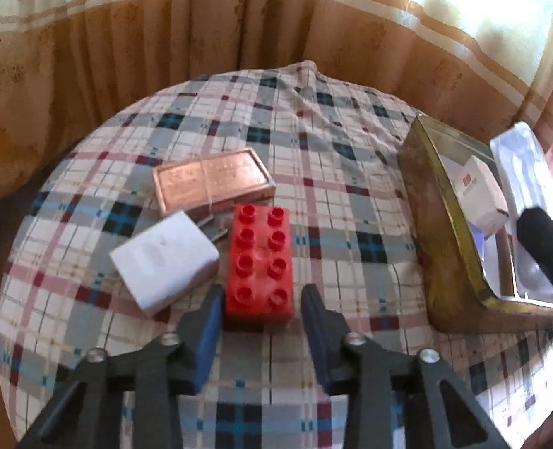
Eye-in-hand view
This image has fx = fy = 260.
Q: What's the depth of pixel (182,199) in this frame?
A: 13.9 centimeters.
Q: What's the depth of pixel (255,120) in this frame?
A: 22.6 centimeters.
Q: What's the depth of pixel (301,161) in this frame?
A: 20.2 centimeters.
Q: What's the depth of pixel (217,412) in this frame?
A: 8.8 centimeters.
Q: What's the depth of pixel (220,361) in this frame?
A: 10.5 centimeters.
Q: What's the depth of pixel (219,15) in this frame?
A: 41.9 centimeters.
